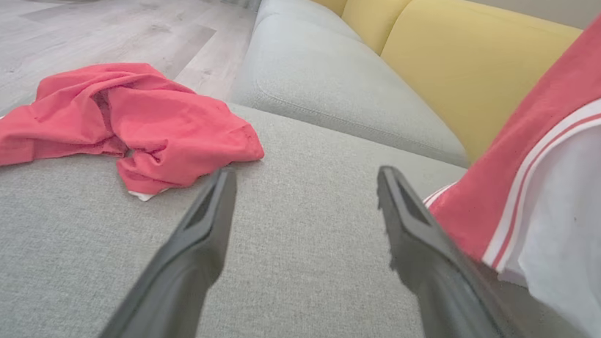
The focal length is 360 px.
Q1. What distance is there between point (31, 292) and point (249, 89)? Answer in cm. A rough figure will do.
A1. 57 cm

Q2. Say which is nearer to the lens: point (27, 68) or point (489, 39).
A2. point (489, 39)

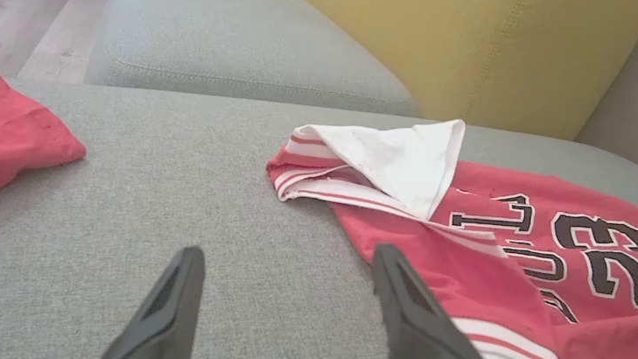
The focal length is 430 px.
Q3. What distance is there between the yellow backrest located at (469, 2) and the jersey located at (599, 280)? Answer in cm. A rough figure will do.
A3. 56 cm

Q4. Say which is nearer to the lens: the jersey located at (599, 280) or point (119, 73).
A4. the jersey located at (599, 280)

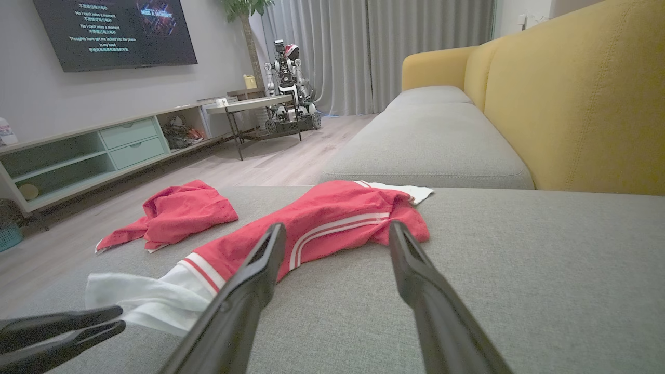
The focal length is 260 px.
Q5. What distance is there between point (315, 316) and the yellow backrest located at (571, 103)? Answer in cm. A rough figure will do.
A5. 58 cm

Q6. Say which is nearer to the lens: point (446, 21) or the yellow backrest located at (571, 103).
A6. the yellow backrest located at (571, 103)

